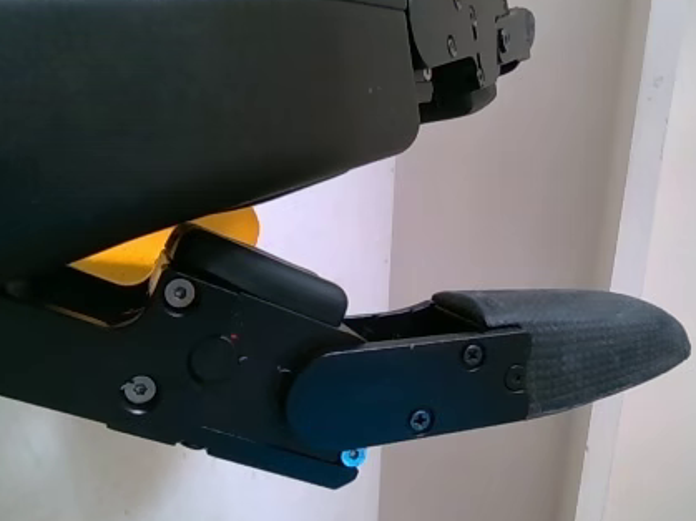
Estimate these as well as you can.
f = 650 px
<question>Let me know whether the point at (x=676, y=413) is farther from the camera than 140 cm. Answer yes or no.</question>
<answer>No.</answer>
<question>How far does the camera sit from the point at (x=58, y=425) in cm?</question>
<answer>21.6 cm.</answer>
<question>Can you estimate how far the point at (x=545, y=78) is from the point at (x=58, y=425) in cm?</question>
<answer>57.2 cm.</answer>
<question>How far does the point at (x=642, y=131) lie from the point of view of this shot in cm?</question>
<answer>57.9 cm.</answer>
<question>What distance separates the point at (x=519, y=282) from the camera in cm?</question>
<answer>70.4 cm.</answer>
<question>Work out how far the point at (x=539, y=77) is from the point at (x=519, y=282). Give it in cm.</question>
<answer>21.4 cm.</answer>
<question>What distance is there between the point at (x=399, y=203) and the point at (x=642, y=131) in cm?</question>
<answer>24.8 cm.</answer>
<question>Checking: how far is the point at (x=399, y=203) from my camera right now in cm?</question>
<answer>70.5 cm.</answer>
